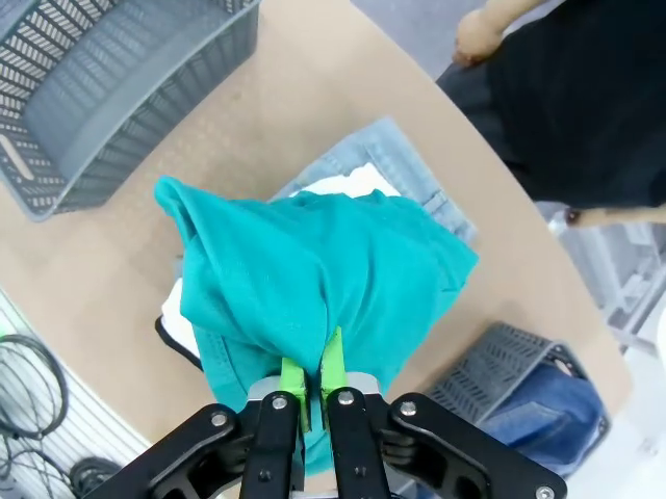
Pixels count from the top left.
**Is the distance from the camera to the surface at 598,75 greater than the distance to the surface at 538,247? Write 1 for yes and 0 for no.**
0

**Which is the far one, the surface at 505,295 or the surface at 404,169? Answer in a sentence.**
Depth comparison of the surface at 505,295 and the surface at 404,169: the farther is the surface at 505,295.

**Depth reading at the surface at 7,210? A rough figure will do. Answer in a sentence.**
Along the camera's viewing axis, the surface at 7,210 is 374 mm out.

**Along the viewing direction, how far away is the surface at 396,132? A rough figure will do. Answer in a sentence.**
In this image, the depth of the surface at 396,132 is roughly 384 mm.

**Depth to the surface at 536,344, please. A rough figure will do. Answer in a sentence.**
The surface at 536,344 appears at a camera distance of 369 mm.

